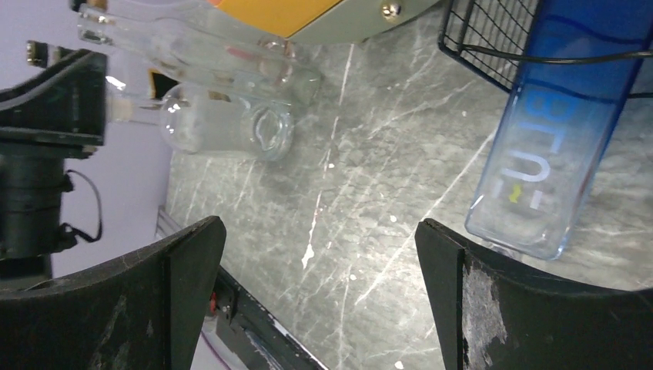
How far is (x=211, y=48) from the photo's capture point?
361 mm

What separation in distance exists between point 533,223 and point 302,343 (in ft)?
1.206

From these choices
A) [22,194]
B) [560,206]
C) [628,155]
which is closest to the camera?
[560,206]

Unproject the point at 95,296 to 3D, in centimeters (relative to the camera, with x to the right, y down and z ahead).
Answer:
(-5.0, 2.4, 7.0)

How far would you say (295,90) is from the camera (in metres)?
0.446

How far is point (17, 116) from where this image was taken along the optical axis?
0.279 meters

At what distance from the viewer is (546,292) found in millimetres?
63

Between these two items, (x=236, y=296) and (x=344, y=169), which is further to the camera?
(x=236, y=296)

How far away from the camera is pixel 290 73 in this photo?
431mm

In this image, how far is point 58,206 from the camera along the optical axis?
0.336 meters

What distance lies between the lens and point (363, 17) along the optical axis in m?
0.322

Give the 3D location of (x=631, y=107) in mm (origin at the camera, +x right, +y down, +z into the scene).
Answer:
(212, -54, 234)

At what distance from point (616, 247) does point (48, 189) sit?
0.490 meters

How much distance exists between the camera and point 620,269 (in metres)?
0.238

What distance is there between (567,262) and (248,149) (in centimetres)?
37.8

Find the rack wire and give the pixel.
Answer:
(493,35)

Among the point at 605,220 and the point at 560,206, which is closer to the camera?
the point at 560,206

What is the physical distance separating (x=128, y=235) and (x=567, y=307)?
0.904 meters
